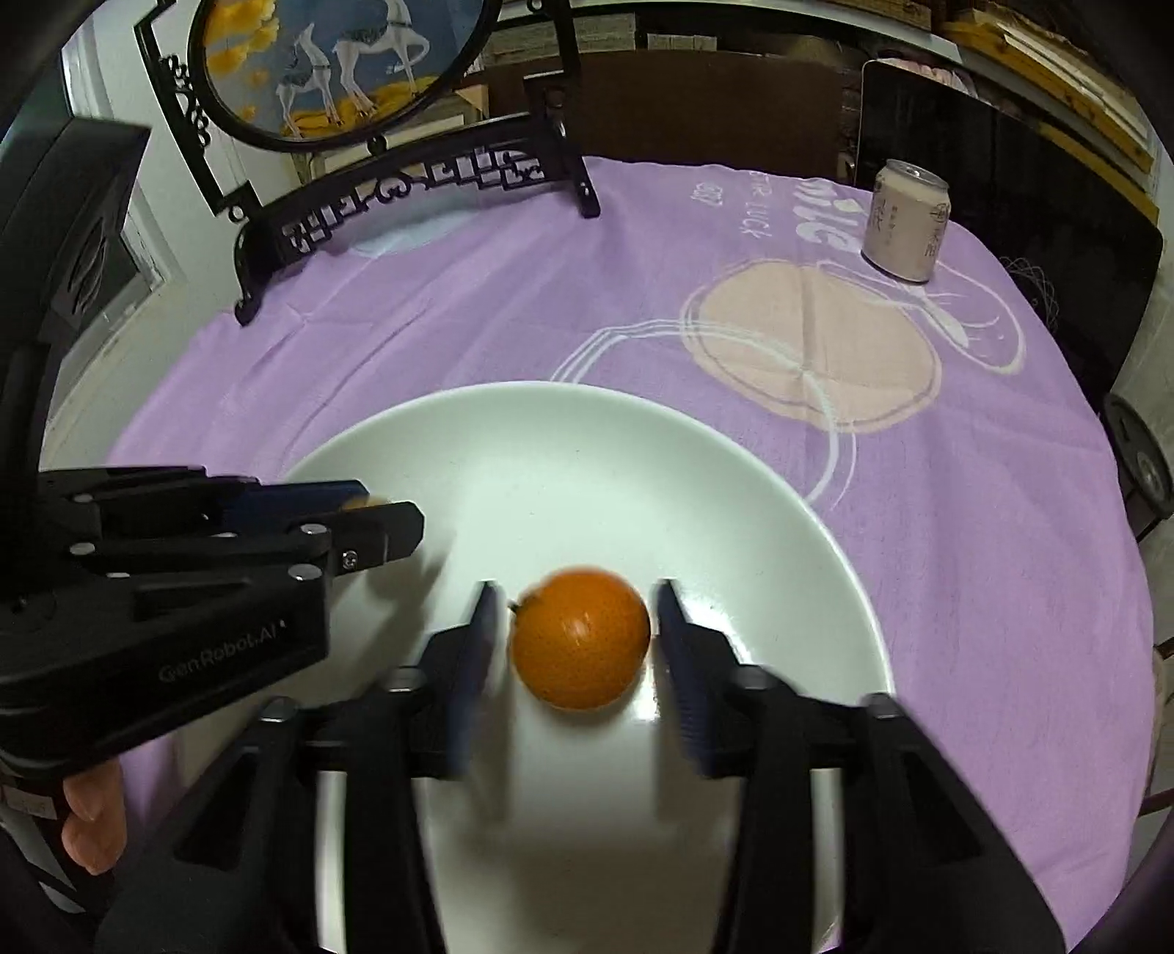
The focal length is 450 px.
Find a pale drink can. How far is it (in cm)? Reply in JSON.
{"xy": [907, 232], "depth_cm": 22.7}
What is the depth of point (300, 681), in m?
0.142
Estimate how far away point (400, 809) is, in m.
0.044
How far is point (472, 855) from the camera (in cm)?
10.5
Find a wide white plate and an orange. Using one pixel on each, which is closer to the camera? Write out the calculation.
Wide white plate: at (588, 441), depth ≈ 17.1 cm
Orange: at (580, 635), depth ≈ 10.1 cm
Comparison: 10.1 < 17.1
Closer: orange
